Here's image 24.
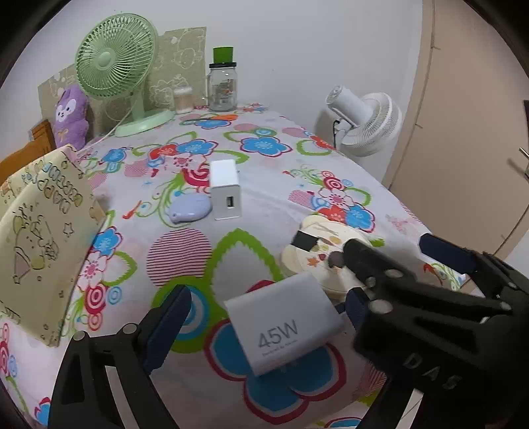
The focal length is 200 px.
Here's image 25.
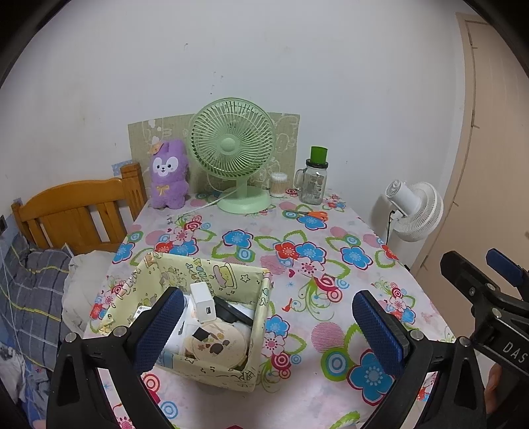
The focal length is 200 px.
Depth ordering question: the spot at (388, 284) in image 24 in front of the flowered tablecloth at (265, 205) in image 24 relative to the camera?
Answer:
yes
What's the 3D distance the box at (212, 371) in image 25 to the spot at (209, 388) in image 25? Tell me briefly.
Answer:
I'd say 9.8 centimeters.
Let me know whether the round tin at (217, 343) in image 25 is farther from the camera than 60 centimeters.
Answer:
no
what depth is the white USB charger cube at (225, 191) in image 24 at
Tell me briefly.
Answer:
Somewhere near 16.5 centimeters.
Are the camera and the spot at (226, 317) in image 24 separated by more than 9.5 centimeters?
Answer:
yes
